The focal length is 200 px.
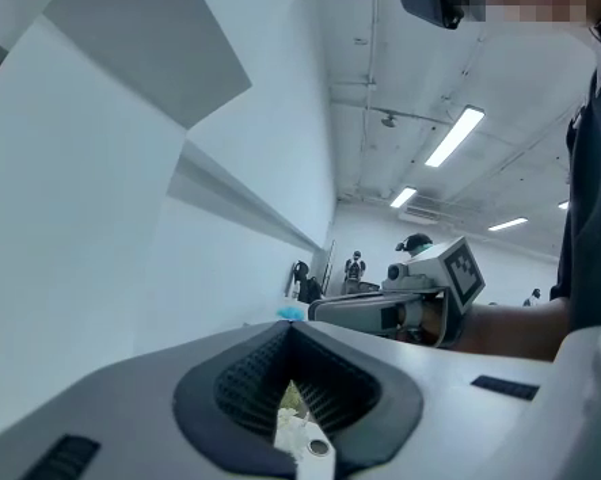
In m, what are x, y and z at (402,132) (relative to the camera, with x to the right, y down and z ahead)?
(1.551, -1.599, 2.688)

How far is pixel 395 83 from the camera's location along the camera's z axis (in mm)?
1819

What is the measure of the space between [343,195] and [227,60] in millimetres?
5172

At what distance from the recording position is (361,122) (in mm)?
2430

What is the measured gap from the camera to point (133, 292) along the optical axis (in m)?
0.40

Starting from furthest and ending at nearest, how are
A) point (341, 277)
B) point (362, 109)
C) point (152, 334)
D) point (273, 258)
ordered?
point (341, 277) → point (362, 109) → point (273, 258) → point (152, 334)

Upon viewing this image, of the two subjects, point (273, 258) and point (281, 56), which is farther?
point (273, 258)

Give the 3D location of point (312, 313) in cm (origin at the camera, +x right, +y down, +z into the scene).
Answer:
(1.1, 6.7, 18.1)

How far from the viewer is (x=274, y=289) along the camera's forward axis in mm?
2212

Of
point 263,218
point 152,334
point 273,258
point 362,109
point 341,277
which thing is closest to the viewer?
point 152,334

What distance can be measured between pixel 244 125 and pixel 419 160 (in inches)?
141.93

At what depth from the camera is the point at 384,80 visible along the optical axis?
1822 mm

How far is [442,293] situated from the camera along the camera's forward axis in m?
0.19

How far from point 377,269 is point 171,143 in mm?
5051

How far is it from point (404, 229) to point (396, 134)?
3.03 m

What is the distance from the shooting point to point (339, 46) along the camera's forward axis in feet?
4.69

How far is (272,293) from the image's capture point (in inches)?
84.98

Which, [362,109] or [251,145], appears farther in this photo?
[362,109]

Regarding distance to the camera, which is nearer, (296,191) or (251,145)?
(251,145)

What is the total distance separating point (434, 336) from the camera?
0.18 metres

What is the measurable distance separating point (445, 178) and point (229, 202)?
14.015 ft

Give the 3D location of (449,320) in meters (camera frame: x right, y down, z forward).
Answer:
(0.154, 0.085, 0.182)

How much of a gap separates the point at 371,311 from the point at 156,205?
1.593 feet
